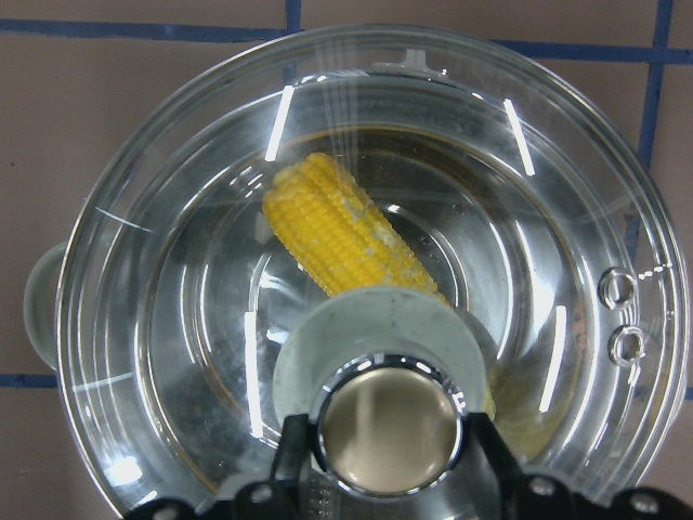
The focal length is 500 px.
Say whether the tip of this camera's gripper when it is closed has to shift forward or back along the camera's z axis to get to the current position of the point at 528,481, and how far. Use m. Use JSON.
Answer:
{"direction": "back", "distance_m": 0.048}

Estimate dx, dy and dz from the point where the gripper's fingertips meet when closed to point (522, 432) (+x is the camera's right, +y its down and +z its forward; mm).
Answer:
(75, 28, 91)

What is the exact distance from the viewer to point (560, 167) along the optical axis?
205mm

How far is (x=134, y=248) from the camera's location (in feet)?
0.667

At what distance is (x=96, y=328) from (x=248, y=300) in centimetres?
9.9

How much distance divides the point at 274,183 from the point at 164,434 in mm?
125

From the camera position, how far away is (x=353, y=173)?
0.839ft

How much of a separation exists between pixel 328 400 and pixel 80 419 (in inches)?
4.45

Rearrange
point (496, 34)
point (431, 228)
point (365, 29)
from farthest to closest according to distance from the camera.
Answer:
point (496, 34) → point (431, 228) → point (365, 29)

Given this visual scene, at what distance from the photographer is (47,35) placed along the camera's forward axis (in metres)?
0.316

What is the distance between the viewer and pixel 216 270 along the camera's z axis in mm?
256

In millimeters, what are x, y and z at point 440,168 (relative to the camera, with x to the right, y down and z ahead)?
(48, -48, 263)

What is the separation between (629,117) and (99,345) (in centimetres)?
34.1

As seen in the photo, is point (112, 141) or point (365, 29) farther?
point (112, 141)

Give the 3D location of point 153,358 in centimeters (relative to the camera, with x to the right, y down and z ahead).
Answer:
(-8.7, 4.3, 22.4)

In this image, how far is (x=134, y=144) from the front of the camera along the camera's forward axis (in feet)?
0.603

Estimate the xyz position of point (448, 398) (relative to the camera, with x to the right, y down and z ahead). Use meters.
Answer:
(0.028, 0.038, 0.139)

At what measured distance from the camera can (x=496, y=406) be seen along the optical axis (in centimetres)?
27.6

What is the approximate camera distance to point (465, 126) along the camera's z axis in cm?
21.0

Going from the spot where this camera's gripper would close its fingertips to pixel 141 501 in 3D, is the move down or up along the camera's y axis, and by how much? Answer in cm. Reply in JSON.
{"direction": "down", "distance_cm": 4.3}

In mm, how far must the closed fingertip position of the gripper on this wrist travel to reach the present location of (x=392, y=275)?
106

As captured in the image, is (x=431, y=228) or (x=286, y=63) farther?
(x=431, y=228)

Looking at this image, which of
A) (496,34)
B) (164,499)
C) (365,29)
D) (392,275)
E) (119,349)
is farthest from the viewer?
(496,34)

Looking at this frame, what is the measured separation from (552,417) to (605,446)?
2.6cm

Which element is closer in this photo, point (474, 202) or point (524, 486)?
point (524, 486)

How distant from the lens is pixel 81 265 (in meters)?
0.188

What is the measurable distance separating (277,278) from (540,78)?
0.587 feet
